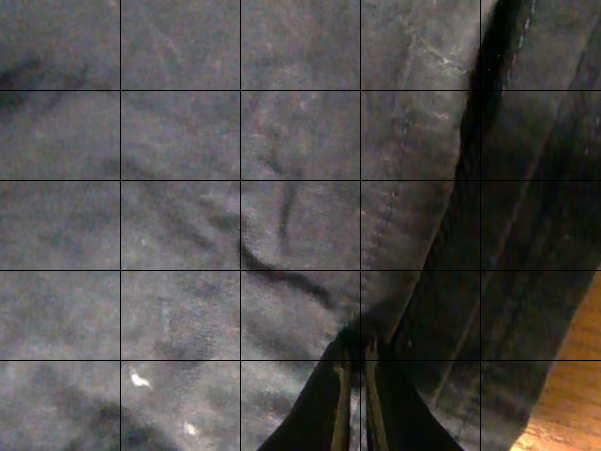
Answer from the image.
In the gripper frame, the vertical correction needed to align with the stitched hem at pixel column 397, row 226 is 3cm up.
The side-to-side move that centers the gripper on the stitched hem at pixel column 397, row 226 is 1cm right.
